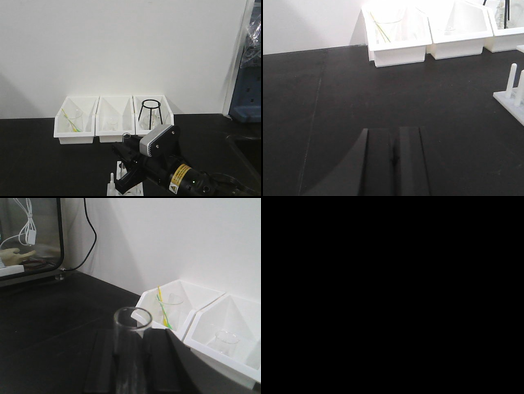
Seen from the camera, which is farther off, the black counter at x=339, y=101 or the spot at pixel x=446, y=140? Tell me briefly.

The black counter at x=339, y=101.

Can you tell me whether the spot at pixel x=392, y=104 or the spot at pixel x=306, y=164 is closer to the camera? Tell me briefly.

Looks like the spot at pixel x=306, y=164.

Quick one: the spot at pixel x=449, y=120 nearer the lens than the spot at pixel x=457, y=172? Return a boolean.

False

